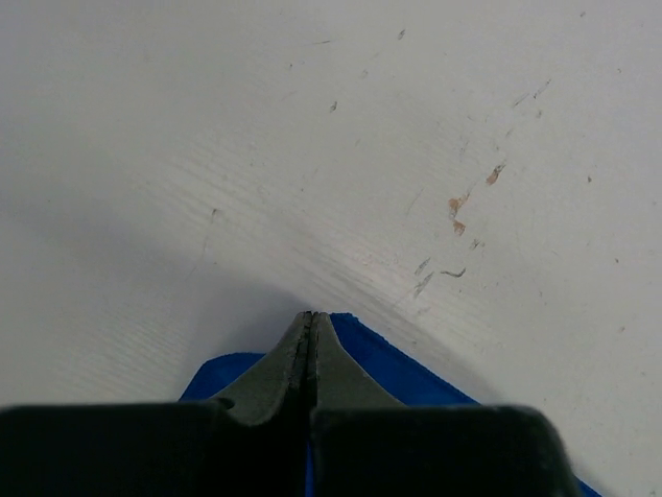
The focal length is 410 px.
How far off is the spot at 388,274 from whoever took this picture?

0.237 m.

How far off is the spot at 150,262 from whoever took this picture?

0.214 m.

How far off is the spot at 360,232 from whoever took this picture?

0.234 m.

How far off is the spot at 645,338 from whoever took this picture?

0.267 m.

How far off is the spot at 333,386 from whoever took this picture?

0.082 m.

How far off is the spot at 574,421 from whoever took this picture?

0.256 m.

